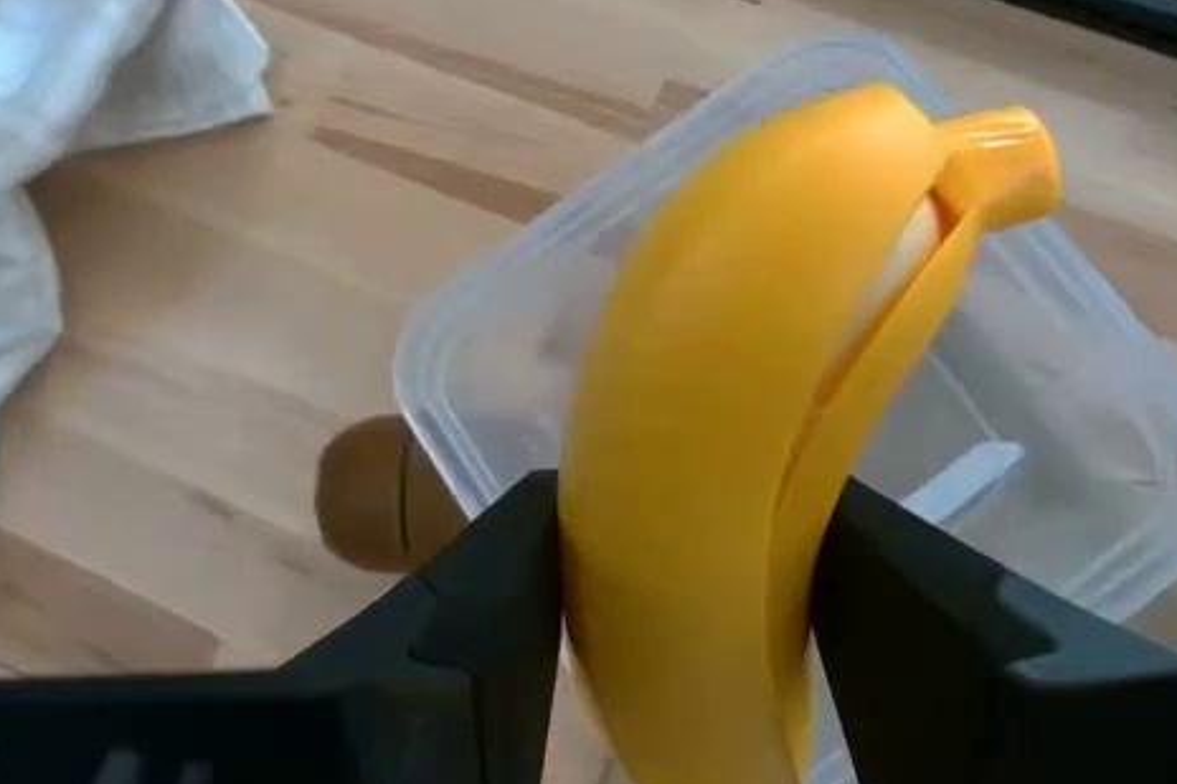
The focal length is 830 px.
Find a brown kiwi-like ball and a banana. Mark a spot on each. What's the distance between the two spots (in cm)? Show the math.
Brown kiwi-like ball: pixel (386, 511), depth ≈ 24.6 cm
Banana: pixel (797, 260), depth ≈ 7.7 cm
Gap in the image plane ≈ 10.0 cm
Depth gap = 24.6 - 7.7 = 16.9 cm
Straight-line distance = √(gap in the image plane² + depth gap²) = √(10.0² + 16.9²) = 19.6 cm
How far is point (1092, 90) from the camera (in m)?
0.294
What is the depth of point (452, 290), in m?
0.225
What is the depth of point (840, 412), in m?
0.083
